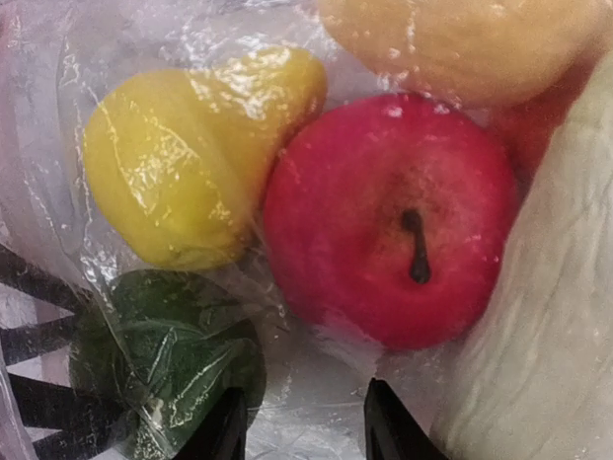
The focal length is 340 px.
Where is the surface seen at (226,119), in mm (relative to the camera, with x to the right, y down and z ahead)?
(-21, -30, 87)

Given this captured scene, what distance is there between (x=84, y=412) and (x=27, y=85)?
241 millimetres

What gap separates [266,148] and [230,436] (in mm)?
75

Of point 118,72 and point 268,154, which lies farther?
point 118,72

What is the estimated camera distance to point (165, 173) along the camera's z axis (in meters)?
0.084

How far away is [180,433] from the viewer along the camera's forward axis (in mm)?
85

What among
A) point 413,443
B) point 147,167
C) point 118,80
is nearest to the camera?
point 413,443

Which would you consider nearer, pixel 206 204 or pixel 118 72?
pixel 206 204

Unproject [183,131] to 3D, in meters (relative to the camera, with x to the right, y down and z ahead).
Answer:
(-0.033, -0.027, 0.085)

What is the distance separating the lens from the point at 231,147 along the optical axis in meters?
0.087

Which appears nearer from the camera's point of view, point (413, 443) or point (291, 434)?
point (413, 443)

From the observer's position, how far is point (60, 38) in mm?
181

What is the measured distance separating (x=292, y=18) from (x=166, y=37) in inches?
2.98

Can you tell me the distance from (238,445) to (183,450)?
0.081ft

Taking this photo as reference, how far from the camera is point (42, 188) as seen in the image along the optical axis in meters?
0.158

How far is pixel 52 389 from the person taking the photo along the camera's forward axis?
2.60 inches

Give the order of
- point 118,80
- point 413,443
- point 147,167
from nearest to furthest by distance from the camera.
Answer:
point 413,443 < point 147,167 < point 118,80

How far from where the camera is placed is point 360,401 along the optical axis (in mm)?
130

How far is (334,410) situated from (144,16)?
9.72 inches

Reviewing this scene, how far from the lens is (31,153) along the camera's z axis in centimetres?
16.5

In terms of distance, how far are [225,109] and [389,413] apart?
0.091 metres

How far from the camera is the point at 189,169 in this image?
0.280 feet

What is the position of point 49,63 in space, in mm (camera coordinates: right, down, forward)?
(-186, -121, 178)
